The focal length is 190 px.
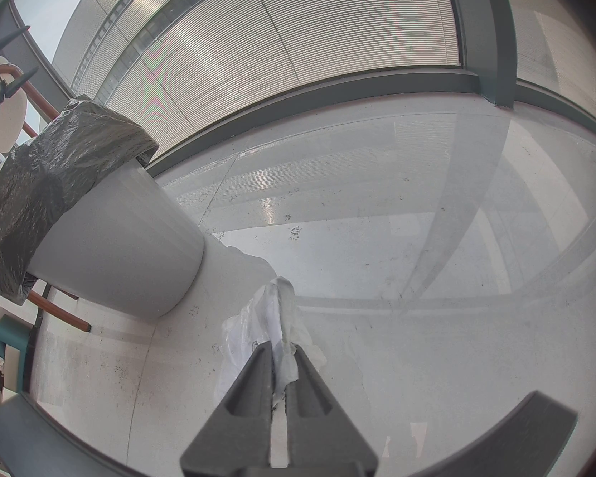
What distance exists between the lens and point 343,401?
0.109 metres

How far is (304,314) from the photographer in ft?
0.538

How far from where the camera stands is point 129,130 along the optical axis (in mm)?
126

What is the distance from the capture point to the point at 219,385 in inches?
5.69

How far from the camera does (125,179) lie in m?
0.137
